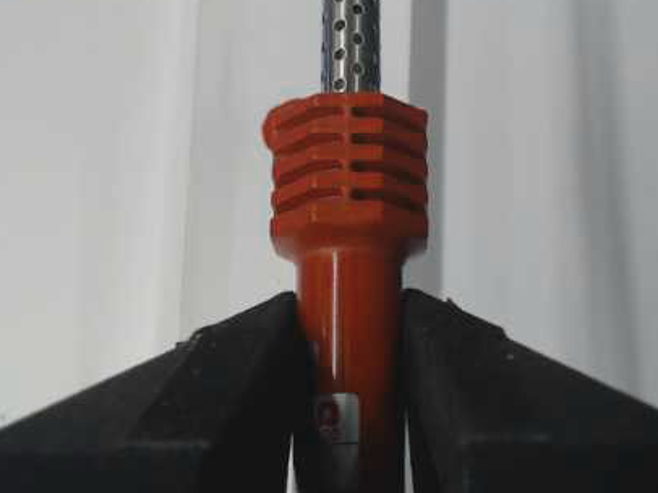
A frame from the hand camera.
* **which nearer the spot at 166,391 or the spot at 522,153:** The spot at 166,391.
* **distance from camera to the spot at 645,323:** 27.8 centimeters.
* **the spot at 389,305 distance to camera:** 14.8 centimeters.
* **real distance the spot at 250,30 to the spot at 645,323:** 13.3 centimeters.
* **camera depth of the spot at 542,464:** 7.7 centimeters.
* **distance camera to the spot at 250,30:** 29.0 centimeters.
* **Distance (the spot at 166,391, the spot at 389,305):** 5.5 centimeters.
